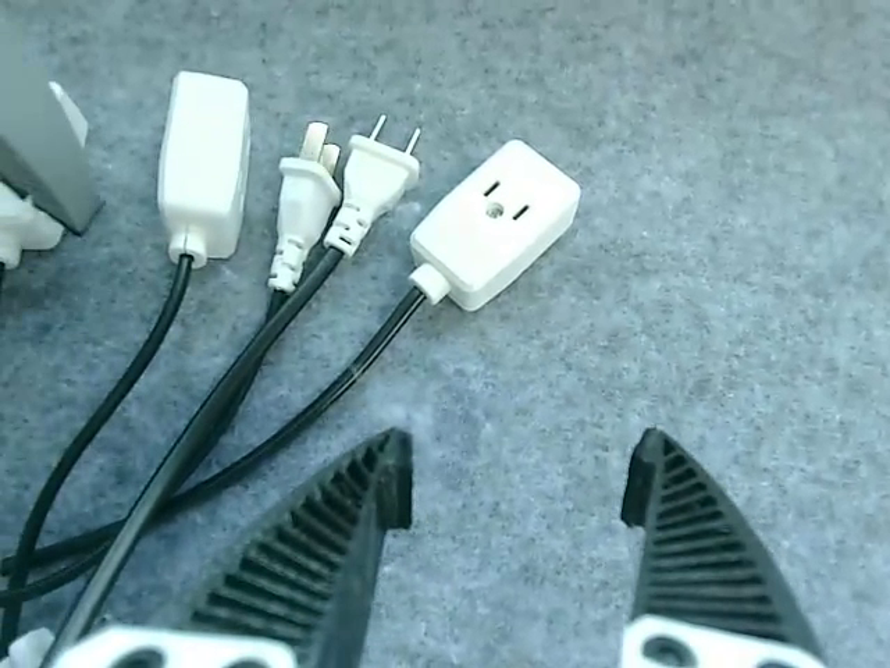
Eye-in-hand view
To pick up the white plug at (492, 226), how wide is it across in meters? Digits only.
0.032

real length of the white plug at (492, 226) in meters? Digits only.
0.055

